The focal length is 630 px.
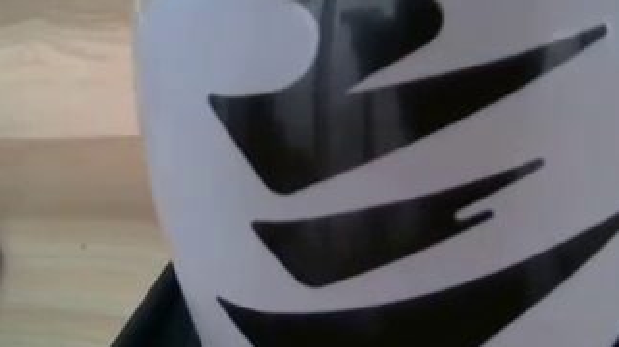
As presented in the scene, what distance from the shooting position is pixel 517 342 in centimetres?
6.3

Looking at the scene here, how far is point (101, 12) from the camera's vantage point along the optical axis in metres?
0.485

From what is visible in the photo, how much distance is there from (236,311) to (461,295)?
26 millimetres

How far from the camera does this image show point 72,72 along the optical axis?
0.524m

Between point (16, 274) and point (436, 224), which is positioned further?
point (16, 274)

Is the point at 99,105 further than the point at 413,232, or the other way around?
the point at 99,105

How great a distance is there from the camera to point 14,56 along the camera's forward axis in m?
0.538

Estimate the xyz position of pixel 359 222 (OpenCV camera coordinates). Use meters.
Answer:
(0.005, 0.005, 0.060)

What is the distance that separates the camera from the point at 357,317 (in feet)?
0.210

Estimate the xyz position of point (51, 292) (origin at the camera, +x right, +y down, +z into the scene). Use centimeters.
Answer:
(-13.7, 6.4, 34.2)

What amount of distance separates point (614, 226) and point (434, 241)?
0.72 inches

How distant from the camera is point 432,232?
5.9cm

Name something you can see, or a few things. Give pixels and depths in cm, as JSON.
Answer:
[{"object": "bottle", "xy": [456, 218], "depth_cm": 5.9}]

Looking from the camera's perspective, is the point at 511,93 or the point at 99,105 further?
the point at 99,105

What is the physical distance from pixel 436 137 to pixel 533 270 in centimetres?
1.7

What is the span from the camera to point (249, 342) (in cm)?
7.2

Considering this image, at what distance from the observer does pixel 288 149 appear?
60 millimetres

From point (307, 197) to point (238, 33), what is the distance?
0.054ft
